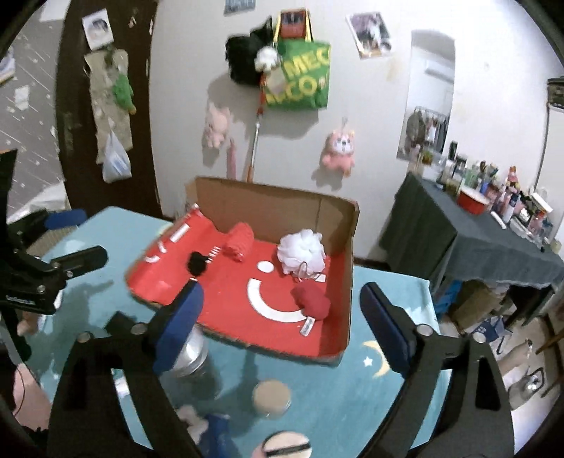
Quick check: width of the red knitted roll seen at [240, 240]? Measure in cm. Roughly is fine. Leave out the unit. 6
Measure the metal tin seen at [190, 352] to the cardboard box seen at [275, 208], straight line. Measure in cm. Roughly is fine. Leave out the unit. 33
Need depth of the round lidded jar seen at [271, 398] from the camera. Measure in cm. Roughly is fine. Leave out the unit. 16
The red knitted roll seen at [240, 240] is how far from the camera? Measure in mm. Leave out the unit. 420
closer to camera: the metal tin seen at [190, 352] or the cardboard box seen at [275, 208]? metal tin
